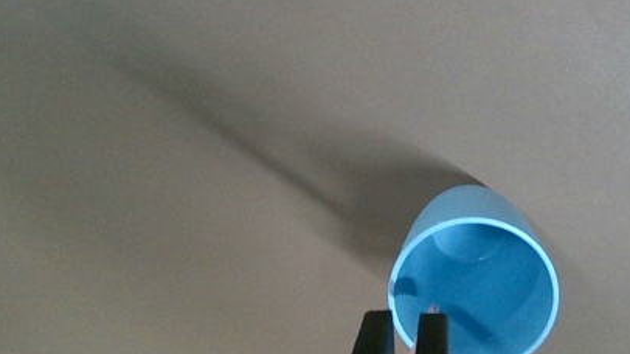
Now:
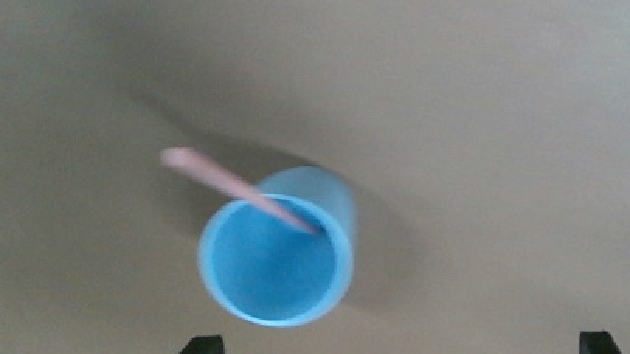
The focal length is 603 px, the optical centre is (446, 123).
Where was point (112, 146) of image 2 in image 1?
[259, 129]
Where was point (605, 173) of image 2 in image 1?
out of view
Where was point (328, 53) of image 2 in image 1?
[524, 65]
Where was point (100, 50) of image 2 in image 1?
[270, 19]
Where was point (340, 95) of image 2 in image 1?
[527, 114]
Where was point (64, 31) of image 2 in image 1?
out of view
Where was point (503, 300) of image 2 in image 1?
out of view
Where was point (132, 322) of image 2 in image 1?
[238, 327]
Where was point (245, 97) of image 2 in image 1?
[421, 98]
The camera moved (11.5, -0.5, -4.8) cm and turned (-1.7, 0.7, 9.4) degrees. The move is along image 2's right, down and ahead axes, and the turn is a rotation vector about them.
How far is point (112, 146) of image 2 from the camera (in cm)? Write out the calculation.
In image 1: (259, 129)
Lens distortion: small
Without the rotation = (259, 129) rotated by (1.7, -0.7, -9.4) degrees = (253, 142)
Disparity in x = 253 − 112 = 141 px
Pixels from centre = 253 − 446 = -193 px
Depth = (focal length × move right − pixels from centre × move ahead) / disparity = (603 × 11.5 − (-193) × (-4.8)) / 141 = (6934.5 − 926.4) / 141 = 6008.1 / 141 = 42.6 cm
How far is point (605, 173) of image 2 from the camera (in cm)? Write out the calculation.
In image 1: out of view, so can't triangulate
Estimated depth ≈ 42.8 cm
